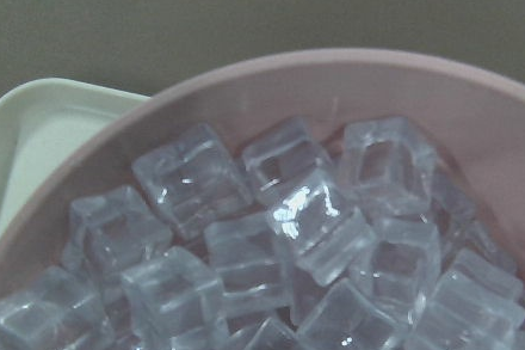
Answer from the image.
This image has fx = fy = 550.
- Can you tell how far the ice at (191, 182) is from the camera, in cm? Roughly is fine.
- That's 16 centimetres.
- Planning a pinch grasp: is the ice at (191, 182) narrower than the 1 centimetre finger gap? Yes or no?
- no
